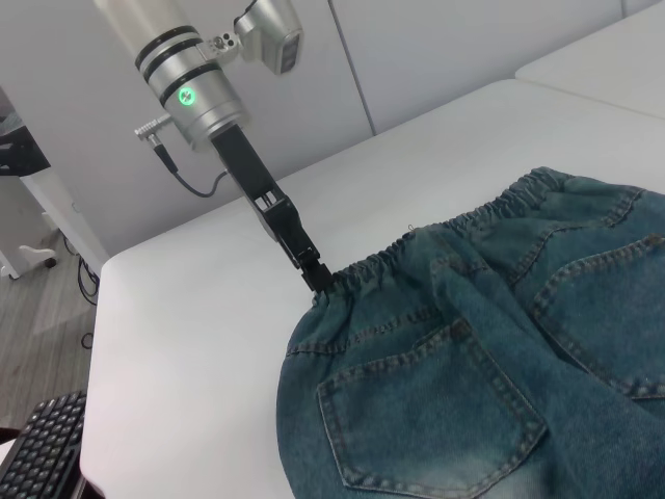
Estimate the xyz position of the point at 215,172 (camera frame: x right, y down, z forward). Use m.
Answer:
(-0.164, -0.106, 0.840)

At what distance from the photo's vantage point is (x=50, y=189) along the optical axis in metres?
1.453

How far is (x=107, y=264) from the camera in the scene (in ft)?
2.706

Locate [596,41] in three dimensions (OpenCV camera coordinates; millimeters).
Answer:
(361, -295, 889)

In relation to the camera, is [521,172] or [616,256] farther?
[521,172]

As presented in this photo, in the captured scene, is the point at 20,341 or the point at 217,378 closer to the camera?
the point at 217,378

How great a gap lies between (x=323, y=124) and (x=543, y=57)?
33.4 cm

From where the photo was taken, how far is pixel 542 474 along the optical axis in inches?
12.78

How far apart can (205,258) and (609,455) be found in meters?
0.519

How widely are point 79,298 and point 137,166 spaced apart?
5.370 feet

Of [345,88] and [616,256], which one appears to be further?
[345,88]

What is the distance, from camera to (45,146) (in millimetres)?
768

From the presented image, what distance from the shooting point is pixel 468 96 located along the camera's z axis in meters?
0.887

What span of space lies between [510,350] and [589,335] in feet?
0.186

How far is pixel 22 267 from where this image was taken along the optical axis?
8.749ft

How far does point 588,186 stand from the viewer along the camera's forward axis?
519 mm

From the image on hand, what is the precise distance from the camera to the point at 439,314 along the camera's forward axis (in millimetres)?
465
